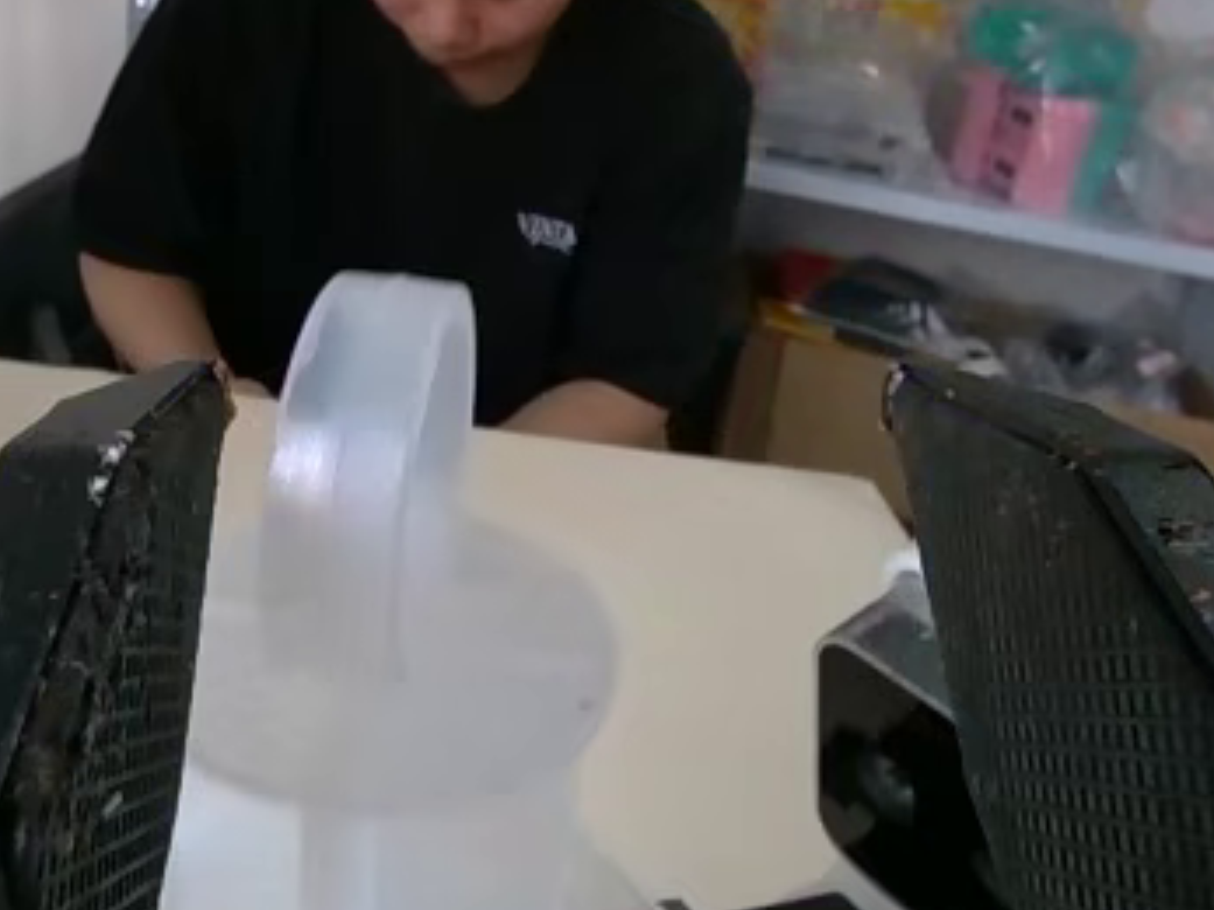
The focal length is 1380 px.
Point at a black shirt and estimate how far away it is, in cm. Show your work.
Location: (488, 117)
Endpoints: (111, 99), (733, 217)
Size in the image = √((733 − 111)² + (217 − 99)²) = 633 px
Real size ≈ 45.3 cm
Depth = focal length × real size ÷ size in the image = 1380 × 45.3 ÷ 633 = 98.8 cm
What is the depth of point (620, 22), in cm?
95.0
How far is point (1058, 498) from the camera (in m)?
0.08
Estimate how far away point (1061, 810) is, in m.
0.08
